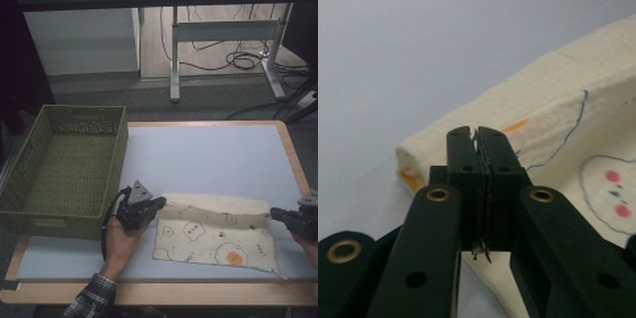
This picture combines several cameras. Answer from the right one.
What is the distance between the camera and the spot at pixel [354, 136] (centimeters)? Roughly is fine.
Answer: Approximately 18 cm.
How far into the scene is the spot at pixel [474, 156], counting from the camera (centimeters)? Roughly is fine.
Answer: I'd estimate 9 cm.
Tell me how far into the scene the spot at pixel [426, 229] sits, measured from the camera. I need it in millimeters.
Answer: That's 64 mm.
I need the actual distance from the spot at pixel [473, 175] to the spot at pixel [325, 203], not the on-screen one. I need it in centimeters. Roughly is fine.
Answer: ~11 cm
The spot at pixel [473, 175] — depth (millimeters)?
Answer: Close to 83 mm.
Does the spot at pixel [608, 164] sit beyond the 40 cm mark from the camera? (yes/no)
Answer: no
